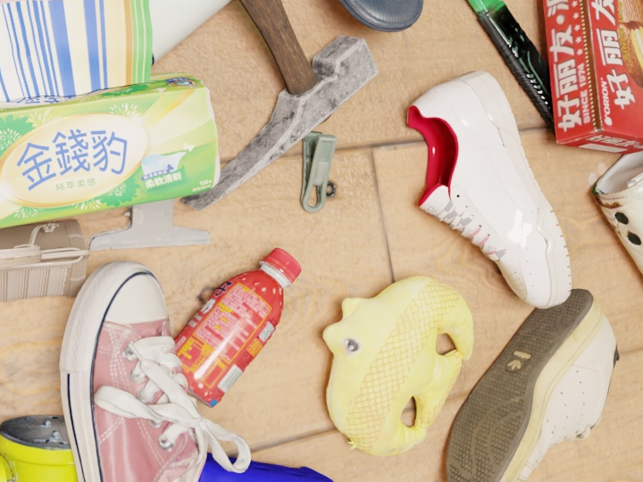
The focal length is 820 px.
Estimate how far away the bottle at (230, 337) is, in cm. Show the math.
Edges: (291, 256), (188, 384)
Real span across the line of sight ≈ 13.8 cm
Span in pixels = √((291 − 188)² + (384 − 256)²) = 164 px
Distance = focal length × real span / span in pixels = 820 × 13.8 / 164 = 69.0 cm
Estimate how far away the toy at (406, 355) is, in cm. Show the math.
Edges: (397, 281), (397, 454)
Real span across the line of sight ≈ 15.6 cm
Span in pixels = 454 − 281 = 173 px
Distance = focal length × real span / span in pixels = 820 × 15.6 / 173 = 73.9 cm
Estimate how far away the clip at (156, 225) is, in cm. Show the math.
Edges: (88, 242), (209, 235)
Real span across the line of sight ≈ 10.1 cm
Span in pixels = √((209 − 88)² + (242 − 235)²) = 121 px
Distance = focal length × real span / span in pixels = 820 × 10.1 / 121 = 68.4 cm
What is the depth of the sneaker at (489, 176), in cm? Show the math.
Edges: (444, 82), (540, 309)
Real span across the line of sight ≈ 23.3 cm
Span in pixels = √((540 − 444)² + (309 − 82)²) = 246 px
Distance = focal length × real span / span in pixels = 820 × 23.3 / 246 = 77.7 cm
